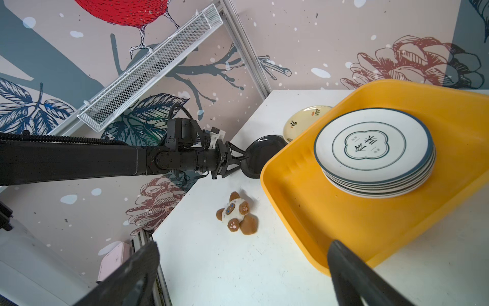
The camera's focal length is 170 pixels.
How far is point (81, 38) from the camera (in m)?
0.434
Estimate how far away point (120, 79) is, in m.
0.460
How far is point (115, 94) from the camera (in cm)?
46.3
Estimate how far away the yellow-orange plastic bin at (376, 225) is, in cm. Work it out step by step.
Real size: about 26.7 cm
Opposite edges: (342, 101), (432, 224)
Apparent size = sqrt((432 - 342)^2 + (224 - 101)^2) = 152 px
Depth = focal length * real size / apparent size = 170 * 26.7 / 152 = 29.9 cm
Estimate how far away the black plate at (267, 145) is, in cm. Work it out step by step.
Real size: about 14.6 cm
Opposite edges: (244, 174), (275, 135)
Apparent size = sqrt((275 - 244)^2 + (174 - 135)^2) = 50 px
Depth = focal length * real size / apparent size = 170 * 14.6 / 50 = 49.6 cm
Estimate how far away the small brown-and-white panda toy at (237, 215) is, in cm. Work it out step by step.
Real size: about 9.2 cm
Opposite edges: (227, 205), (255, 232)
Apparent size = sqrt((255 - 227)^2 + (232 - 205)^2) = 39 px
Depth = focal length * real size / apparent size = 170 * 9.2 / 39 = 40.1 cm
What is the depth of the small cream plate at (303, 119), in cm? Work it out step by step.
Real size: about 13.6 cm
Opposite edges: (283, 135), (320, 105)
Apparent size = sqrt((320 - 283)^2 + (135 - 105)^2) = 48 px
Depth = focal length * real size / apparent size = 170 * 13.6 / 48 = 48.2 cm
